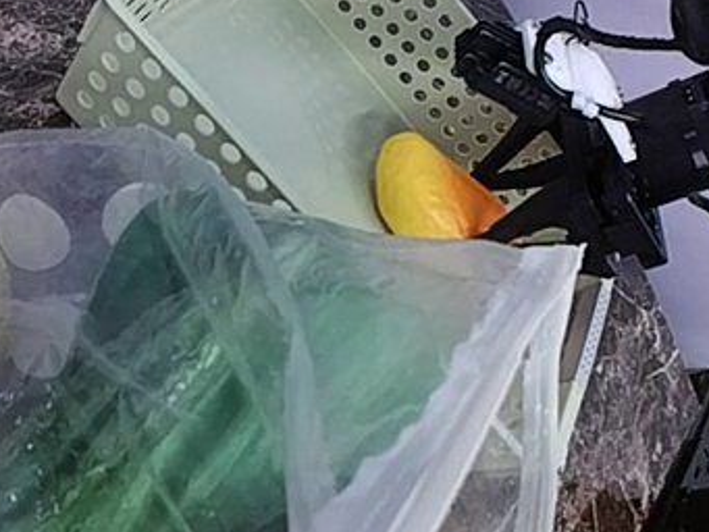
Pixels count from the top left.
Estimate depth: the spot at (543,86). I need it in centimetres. 30.4
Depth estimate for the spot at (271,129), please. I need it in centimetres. 37.9
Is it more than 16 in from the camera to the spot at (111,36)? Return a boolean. false
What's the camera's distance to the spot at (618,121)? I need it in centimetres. 32.4
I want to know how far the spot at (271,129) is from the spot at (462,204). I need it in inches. 4.4
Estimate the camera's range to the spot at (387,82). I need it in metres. 0.446
